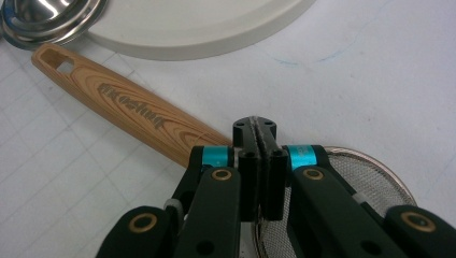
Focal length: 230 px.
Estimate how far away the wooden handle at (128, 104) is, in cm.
11.8
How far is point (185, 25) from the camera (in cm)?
13.1
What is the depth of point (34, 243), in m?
0.112
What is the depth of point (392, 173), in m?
0.104
